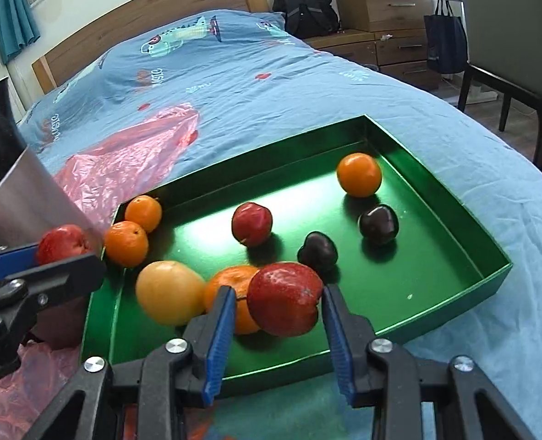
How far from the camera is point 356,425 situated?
11.8cm

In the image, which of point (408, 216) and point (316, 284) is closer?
point (316, 284)

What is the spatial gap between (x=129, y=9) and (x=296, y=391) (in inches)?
74.15

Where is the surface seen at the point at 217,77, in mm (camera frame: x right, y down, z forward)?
(-156, -413, 733)

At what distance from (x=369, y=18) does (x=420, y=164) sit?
147.1 cm

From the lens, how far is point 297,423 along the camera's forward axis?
128mm

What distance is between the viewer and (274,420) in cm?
13.3

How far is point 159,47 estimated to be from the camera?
1005 mm

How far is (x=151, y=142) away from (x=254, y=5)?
1400 mm

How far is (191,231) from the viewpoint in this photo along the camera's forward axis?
0.27 metres

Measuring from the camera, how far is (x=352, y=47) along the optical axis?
4.189 feet

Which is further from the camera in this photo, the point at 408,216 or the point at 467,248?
the point at 408,216

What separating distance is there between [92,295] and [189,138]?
298mm

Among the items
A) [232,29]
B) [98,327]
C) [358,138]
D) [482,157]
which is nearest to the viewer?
[98,327]

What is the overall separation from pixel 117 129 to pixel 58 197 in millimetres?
529

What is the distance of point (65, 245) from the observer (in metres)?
0.11

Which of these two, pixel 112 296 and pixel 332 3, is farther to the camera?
pixel 332 3

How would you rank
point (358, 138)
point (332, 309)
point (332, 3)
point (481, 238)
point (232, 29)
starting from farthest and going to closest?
point (332, 3) > point (232, 29) > point (358, 138) > point (481, 238) > point (332, 309)

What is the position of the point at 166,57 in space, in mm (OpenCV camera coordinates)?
(-445, -688, 995)

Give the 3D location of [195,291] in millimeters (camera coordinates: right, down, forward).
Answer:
(-49, 47, 176)

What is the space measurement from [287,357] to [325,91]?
41.7 cm

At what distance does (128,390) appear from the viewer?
6.3 cm

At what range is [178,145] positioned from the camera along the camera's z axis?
0.42 m
